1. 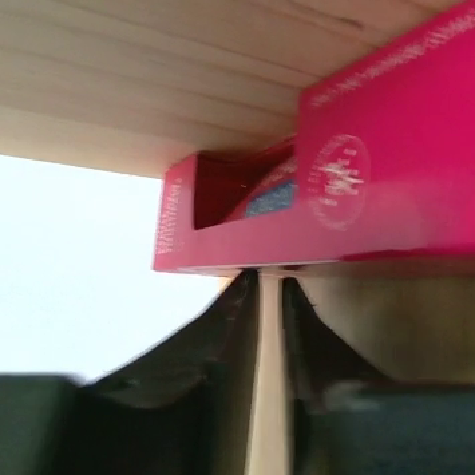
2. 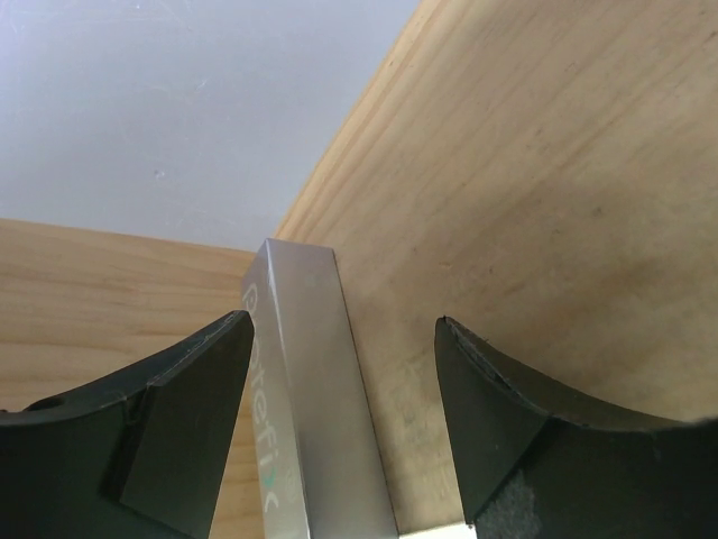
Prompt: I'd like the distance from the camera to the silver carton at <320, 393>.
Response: 0.191 m

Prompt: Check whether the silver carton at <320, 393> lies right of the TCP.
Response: no

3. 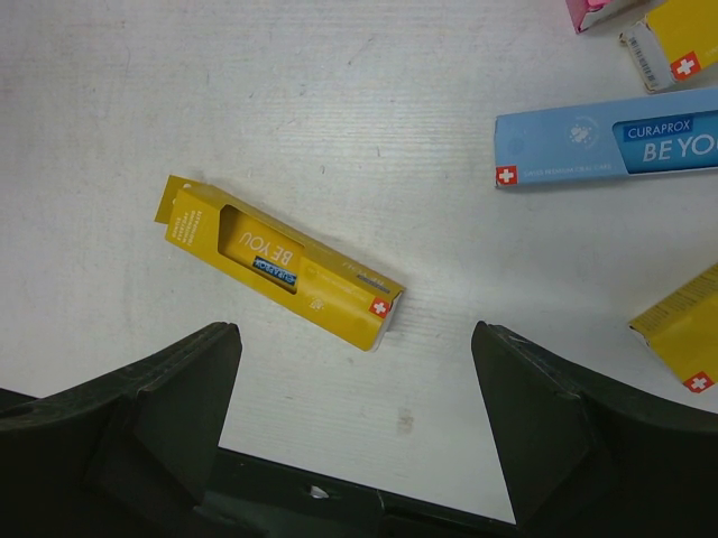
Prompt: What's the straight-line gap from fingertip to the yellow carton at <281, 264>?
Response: 0.141 m

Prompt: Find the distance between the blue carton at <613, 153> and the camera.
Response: 0.214 m

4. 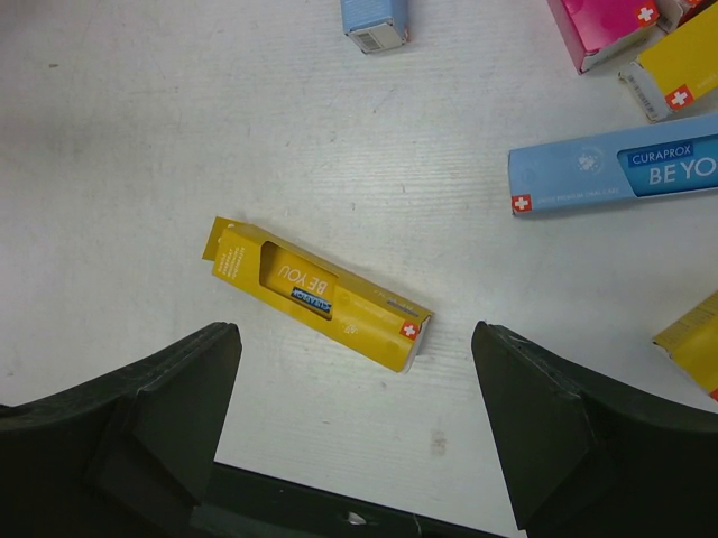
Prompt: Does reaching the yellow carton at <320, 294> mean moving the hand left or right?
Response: left

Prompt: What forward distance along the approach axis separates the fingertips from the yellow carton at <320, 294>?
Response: 0.101 m

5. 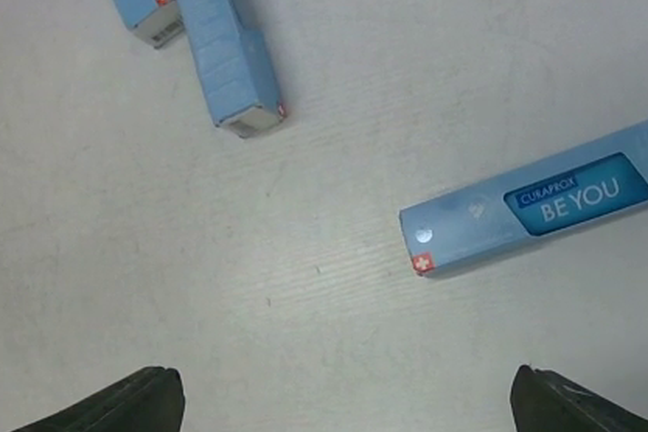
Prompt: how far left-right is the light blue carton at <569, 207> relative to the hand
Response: 0.117 m to the right

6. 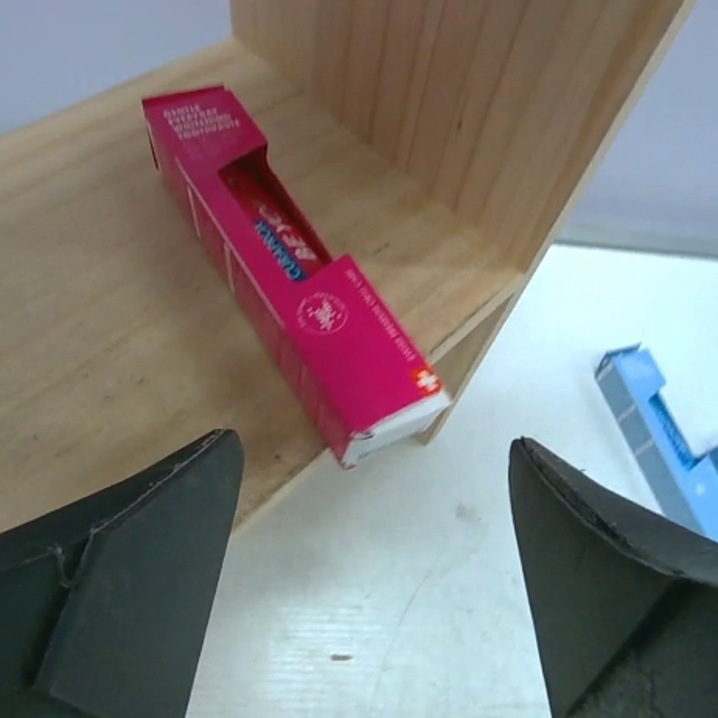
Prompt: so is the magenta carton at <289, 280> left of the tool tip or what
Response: yes

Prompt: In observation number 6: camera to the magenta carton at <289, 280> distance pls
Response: 0.206 m

